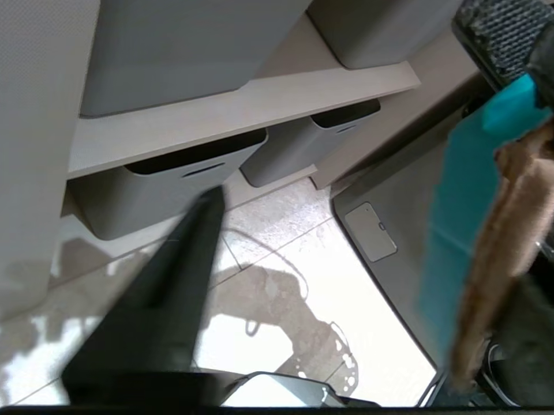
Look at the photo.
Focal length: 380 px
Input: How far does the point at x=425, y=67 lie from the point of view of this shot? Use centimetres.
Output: 77.7
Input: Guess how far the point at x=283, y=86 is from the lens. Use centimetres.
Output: 59.0
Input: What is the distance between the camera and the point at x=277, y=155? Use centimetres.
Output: 83.7
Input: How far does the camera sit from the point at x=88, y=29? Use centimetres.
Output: 20.5
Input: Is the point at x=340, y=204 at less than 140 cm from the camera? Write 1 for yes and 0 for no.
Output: 1
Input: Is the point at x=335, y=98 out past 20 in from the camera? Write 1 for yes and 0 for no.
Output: 1
